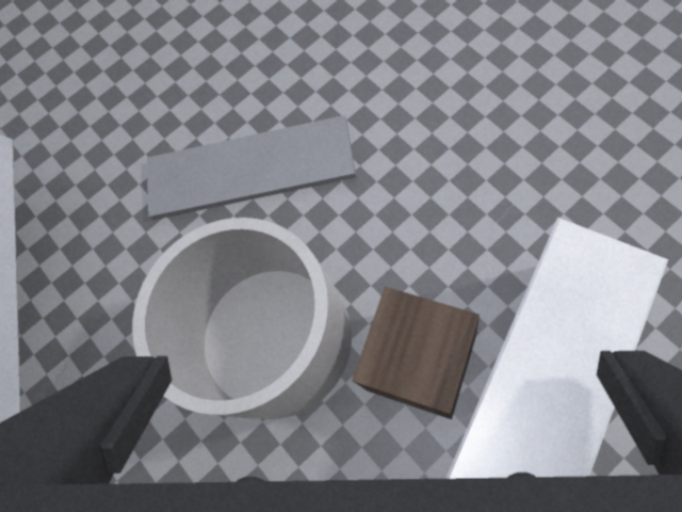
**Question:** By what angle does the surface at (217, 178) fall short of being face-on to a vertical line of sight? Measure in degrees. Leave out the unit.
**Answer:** 0

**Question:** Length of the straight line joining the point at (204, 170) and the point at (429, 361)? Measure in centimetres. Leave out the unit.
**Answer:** 11.2

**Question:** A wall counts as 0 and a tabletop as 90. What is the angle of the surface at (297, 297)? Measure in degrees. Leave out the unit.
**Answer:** 90

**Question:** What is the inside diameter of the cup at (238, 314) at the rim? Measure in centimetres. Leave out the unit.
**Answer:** 4.5

